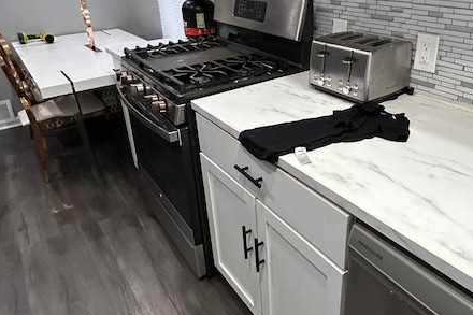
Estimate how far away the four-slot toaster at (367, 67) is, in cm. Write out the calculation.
Edges: (308, 67), (412, 67)
Physical size: about 35.1 cm
Apparent size = 412 - 308 = 104 px
Focal length: about 380 px
Depth = focal length * physical size / apparent size = 380 * 35.1 / 104 = 128.2 cm
